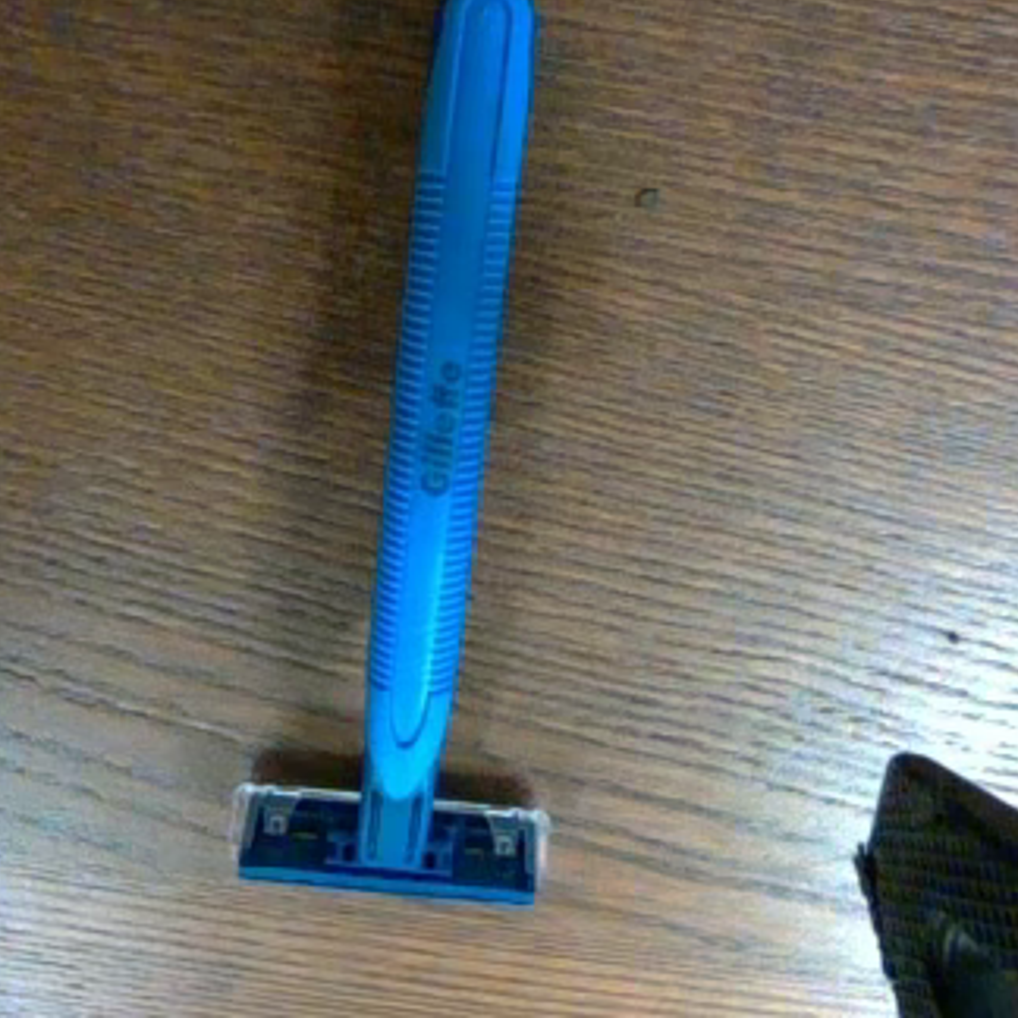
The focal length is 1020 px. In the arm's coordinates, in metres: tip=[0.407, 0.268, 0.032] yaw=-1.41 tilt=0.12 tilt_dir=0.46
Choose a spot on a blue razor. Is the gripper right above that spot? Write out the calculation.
Blue razor: pixel (388, 840)
Where the gripper would land: (434, 680)
Gap right in the picture: about -0.005 m
Gap up in the picture: about -0.026 m
Picture right, in the arm's axes = (cos(yaw), sin(yaw)) = (cos(-1.41), sin(-1.41)) = (0.160, -0.987)
Picture up, in the arm's axes = (-sin(yaw), cos(yaw)) = (0.987, 0.160)
Move = gap right * picture right + gap up * picture up = -0.005 * (0.160, -0.987) + (-0.026) * (0.987, 0.160) = (-0.026, 0.001) m
New position = tip + move = (0.407, 0.268) + (-0.026, 0.001) = (0.381, 0.269) m
Length of the move = sqrt((-0.026)^2 + 0.001^2) = 0.026 m
Lined up (within 0.02 m)? 0.026 >= 0.02, so no
